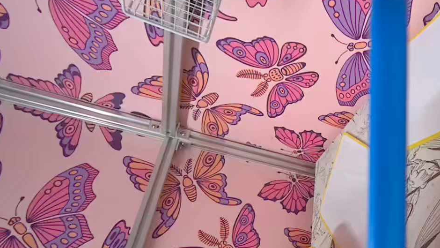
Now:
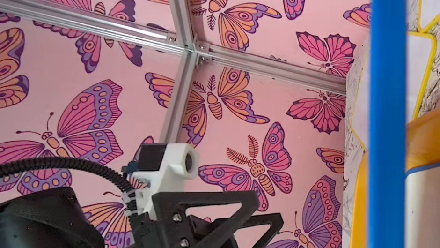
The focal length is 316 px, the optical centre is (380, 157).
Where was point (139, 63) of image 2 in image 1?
[118, 147]
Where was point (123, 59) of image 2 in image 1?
[103, 143]
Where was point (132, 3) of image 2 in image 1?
[122, 95]
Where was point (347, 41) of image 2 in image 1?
[319, 135]
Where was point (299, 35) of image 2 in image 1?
[276, 129]
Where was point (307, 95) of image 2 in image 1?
[278, 177]
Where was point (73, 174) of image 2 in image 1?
out of view
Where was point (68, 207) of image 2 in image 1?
moved
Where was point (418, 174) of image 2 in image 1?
out of view
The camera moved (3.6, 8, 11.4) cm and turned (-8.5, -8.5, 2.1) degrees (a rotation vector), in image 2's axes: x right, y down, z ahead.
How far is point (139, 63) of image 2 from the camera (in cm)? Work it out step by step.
Match in image 1: (118, 147)
Lens distortion: small, but non-square pixels can throw off triangulation
Estimated depth ≈ 72.7 cm
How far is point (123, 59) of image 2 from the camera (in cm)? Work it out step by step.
Match in image 1: (103, 143)
Lens distortion: small, but non-square pixels can throw off triangulation
Estimated depth ≈ 71.7 cm
